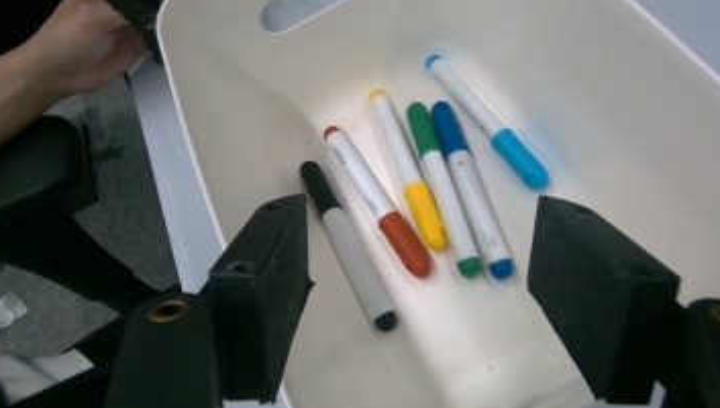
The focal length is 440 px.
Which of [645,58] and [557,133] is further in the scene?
[557,133]

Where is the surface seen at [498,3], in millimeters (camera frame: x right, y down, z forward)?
(84, -122, 263)

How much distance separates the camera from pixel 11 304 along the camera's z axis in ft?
3.935

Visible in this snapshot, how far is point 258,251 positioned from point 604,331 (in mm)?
63

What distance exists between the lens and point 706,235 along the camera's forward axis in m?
0.184

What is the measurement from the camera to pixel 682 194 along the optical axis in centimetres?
19.4

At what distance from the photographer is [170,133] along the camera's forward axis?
39.4 centimetres

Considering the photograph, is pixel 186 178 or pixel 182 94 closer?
pixel 182 94

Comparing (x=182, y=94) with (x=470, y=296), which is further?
(x=470, y=296)

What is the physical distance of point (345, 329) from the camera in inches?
10.35

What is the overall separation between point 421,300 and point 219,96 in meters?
0.174

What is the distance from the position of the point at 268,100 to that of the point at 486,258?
18.5 cm

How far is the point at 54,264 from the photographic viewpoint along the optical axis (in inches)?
18.95

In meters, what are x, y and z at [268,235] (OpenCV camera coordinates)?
(-0.018, 0.006, 0.086)

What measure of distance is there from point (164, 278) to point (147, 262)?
0.232ft

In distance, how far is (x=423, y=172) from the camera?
0.306m

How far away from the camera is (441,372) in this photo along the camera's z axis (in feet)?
0.863

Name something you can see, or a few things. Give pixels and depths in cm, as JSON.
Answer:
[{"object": "bin", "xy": [659, 103], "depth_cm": 18.3}]
